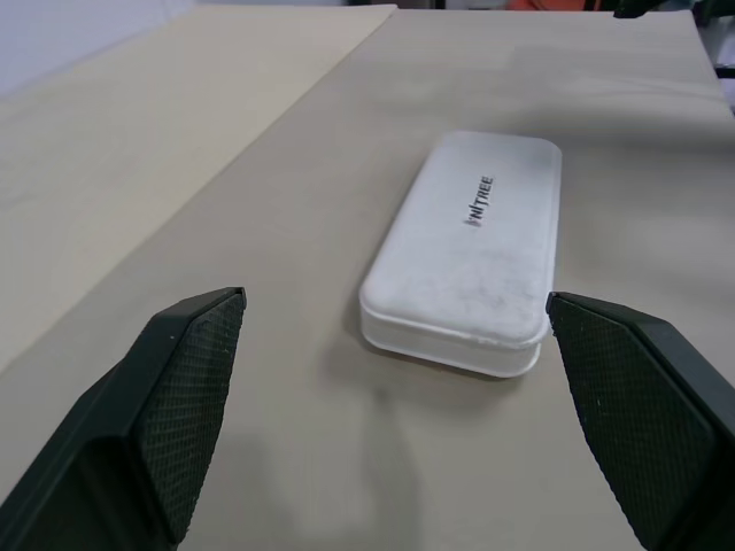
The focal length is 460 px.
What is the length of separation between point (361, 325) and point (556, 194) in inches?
5.58

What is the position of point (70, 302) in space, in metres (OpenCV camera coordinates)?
(-0.171, 0.015, 0.261)

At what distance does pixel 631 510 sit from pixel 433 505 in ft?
0.357

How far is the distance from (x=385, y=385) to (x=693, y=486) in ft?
0.503

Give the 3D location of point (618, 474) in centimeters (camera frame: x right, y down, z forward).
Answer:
(4.2, 3.3, 7.5)

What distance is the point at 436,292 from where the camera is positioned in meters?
0.209

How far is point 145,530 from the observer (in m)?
0.064

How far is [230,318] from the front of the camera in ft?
0.312

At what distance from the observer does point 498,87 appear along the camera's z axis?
446 mm

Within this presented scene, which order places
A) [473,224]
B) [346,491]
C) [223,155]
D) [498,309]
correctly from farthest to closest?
[223,155] > [473,224] > [498,309] > [346,491]

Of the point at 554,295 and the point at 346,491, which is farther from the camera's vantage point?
the point at 346,491

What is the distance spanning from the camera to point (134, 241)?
0.301 meters

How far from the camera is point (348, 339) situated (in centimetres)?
22.8

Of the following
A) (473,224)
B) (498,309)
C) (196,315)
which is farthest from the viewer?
(473,224)

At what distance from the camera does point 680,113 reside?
0.388 meters

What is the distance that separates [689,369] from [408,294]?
0.145 m

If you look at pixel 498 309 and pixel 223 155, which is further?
pixel 223 155

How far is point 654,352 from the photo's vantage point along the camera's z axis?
0.226 feet

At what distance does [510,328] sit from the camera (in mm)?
192

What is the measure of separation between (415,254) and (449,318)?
0.147ft

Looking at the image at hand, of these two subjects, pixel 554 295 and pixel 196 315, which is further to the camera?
pixel 554 295

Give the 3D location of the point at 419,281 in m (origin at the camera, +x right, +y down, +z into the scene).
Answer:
(0.025, 0.002, 0.214)

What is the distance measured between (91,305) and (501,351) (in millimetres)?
225
